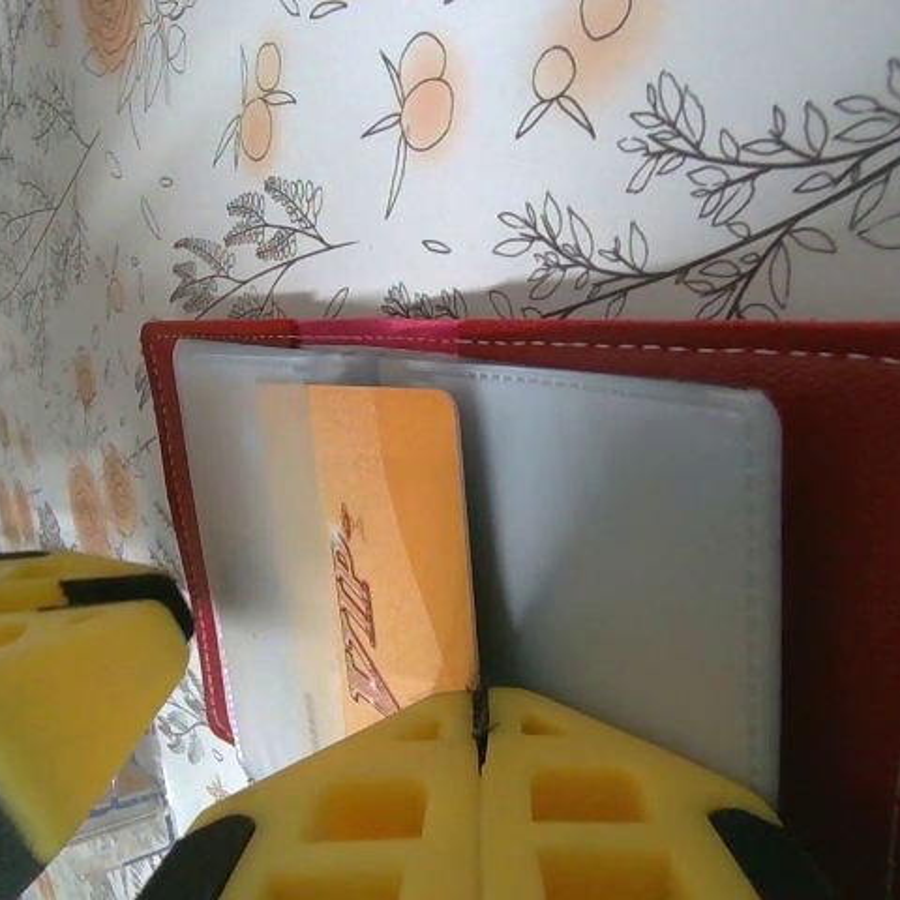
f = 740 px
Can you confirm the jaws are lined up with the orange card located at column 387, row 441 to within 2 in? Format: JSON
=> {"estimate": true}
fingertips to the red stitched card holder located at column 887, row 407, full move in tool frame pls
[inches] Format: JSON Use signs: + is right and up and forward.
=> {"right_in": 1.3, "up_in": 1.9, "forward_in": -0.6}
